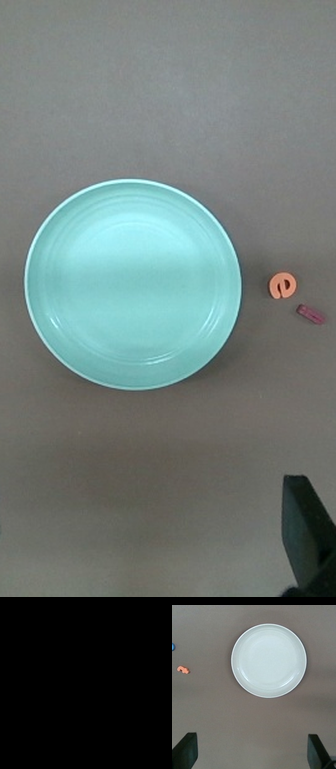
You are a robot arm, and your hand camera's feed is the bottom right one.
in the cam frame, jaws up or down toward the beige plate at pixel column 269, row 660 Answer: Up
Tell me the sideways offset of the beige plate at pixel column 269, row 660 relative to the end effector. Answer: Right: 2.2 centimeters
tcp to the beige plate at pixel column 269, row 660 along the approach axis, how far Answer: 35.9 centimeters
